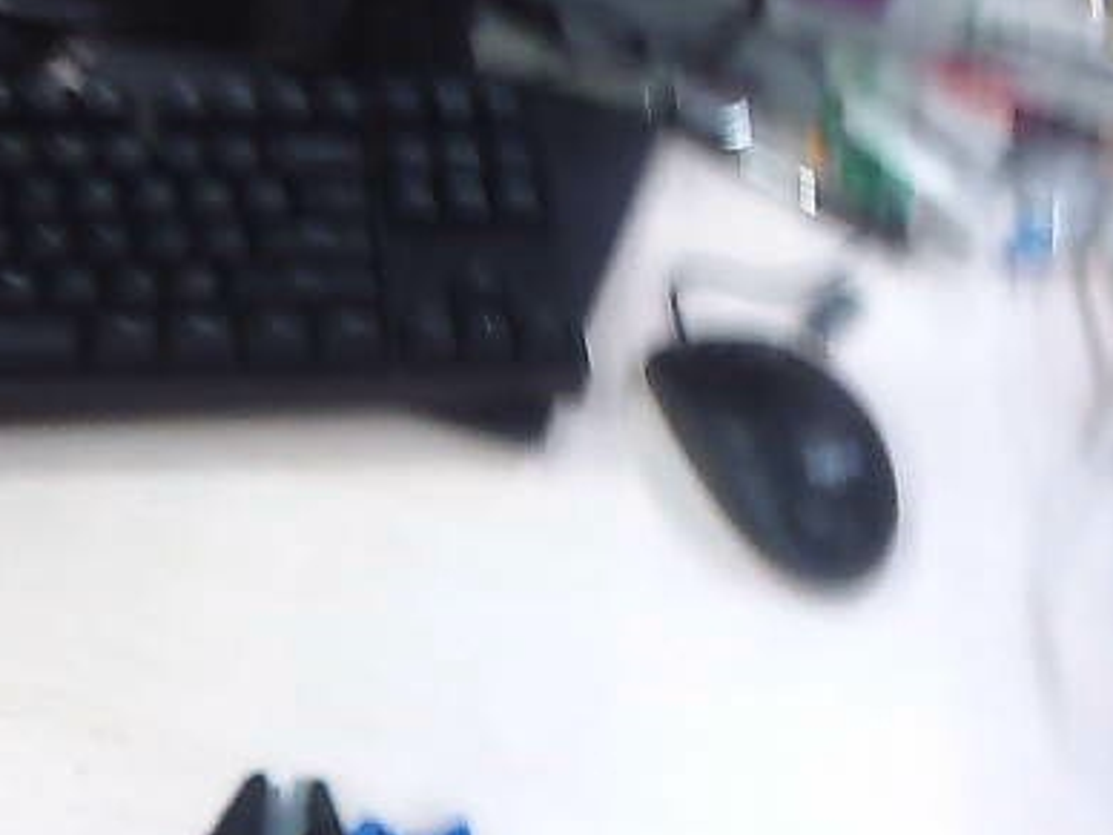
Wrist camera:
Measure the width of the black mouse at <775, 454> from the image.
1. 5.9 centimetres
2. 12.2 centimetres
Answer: 1
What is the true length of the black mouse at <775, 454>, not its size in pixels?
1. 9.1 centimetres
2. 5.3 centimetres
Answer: 1
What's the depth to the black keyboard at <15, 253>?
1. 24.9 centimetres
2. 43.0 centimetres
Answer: 2
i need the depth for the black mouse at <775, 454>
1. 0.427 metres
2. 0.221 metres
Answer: 1
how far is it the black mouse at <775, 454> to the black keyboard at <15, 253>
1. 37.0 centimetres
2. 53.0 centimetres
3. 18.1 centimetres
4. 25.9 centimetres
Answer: 4
